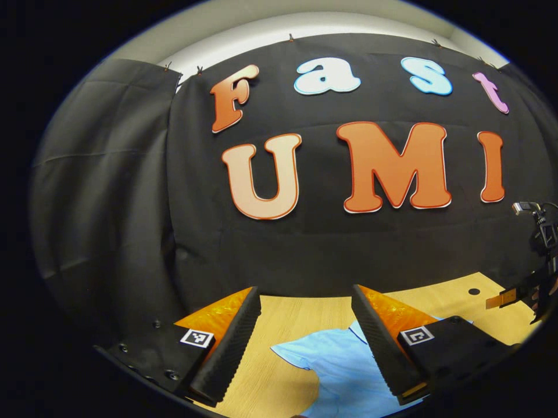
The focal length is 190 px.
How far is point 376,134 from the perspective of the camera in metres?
0.459

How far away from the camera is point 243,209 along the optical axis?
0.666m

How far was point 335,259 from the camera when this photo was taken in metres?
0.572

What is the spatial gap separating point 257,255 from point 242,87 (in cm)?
81.1

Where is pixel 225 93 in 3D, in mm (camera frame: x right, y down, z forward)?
(-269, -601, 681)

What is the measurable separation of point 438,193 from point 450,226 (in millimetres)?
131

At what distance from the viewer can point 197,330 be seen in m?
0.078

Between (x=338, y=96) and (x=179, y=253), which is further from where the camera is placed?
(x=179, y=253)

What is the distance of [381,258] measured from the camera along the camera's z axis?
0.521 meters

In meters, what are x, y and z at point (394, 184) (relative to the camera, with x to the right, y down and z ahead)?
(0.336, -0.086, 0.463)

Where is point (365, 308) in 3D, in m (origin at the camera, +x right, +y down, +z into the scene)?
(0.057, 0.078, 0.100)

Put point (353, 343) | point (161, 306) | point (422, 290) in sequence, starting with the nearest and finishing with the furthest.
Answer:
point (353, 343)
point (422, 290)
point (161, 306)

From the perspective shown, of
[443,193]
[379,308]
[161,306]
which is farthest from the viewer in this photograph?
[161,306]

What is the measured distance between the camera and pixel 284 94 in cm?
57.7

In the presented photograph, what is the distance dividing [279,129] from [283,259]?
1.695ft

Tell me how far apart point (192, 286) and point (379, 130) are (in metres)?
0.979

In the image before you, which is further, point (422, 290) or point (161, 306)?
point (161, 306)

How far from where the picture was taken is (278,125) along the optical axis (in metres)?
0.592

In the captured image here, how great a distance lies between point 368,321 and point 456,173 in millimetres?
588

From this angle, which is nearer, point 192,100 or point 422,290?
point 422,290

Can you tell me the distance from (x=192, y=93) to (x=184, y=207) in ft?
2.344

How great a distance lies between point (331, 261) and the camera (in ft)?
1.898

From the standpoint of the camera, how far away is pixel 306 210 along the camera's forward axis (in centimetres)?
58.1
